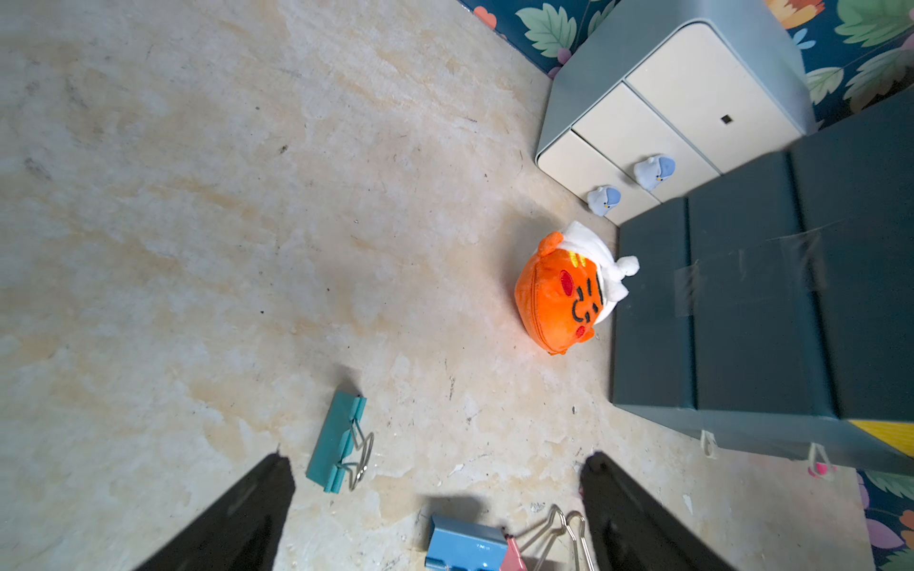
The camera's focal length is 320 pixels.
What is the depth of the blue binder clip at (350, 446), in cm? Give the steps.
Physical size ≈ 3.5 cm
Edges: (319, 435), (370, 453)
Apparent size = √((370 − 319)² + (453 − 435)²) = 54 px
Distance = focal length × physical size ÷ apparent size = 320 × 3.5 ÷ 54 = 20.7 cm
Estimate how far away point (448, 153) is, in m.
0.311
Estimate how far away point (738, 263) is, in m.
0.260
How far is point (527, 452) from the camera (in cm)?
26.7
